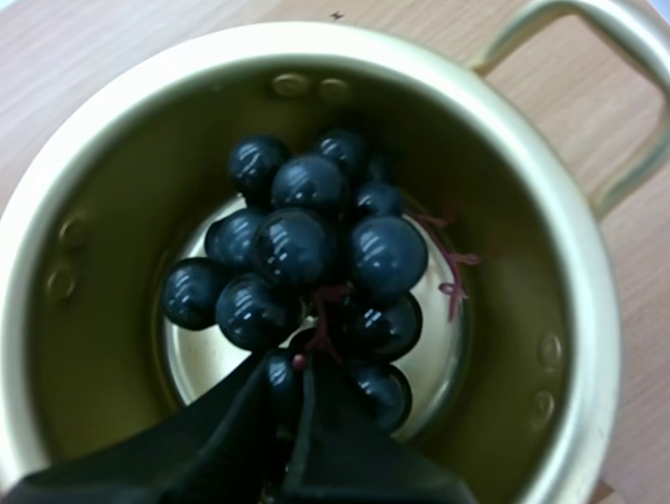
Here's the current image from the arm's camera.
Identify whichever of the spot at pixel [23, 152] and the spot at pixel [563, 282] lies farther from the camera.
Answer: The spot at pixel [23, 152].
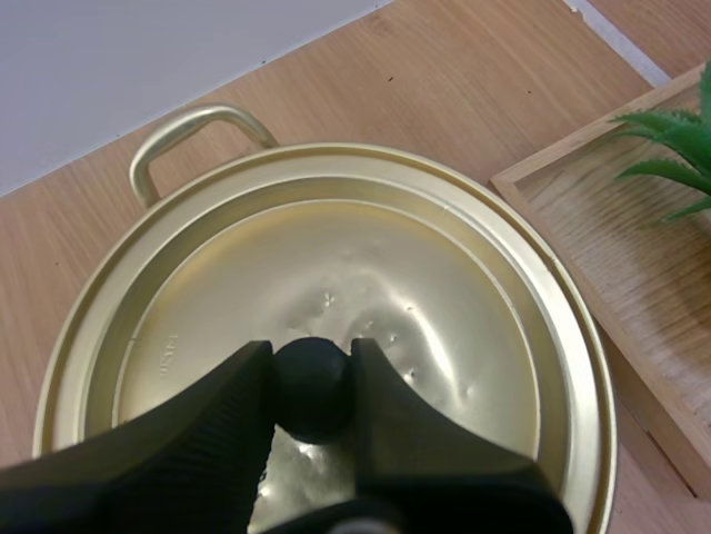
Identify whichever of the black knob at [314, 398] and the spot at pixel [536, 317] lies farther from the camera.
Answer: The spot at pixel [536, 317].
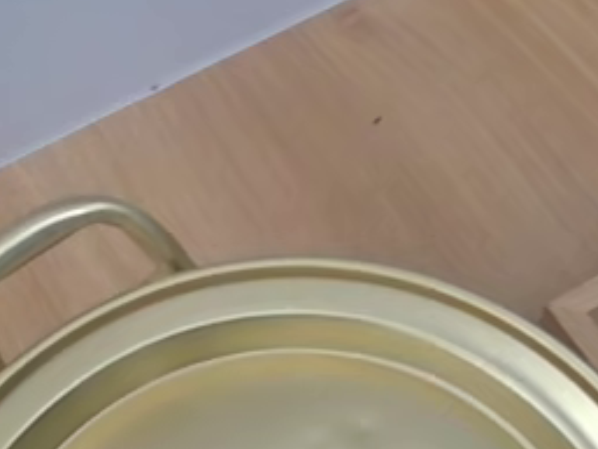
Identify whichever of the looped handle at [59, 236] and the spot at pixel [464, 61] lies farther from the camera.
Answer: The spot at pixel [464, 61].
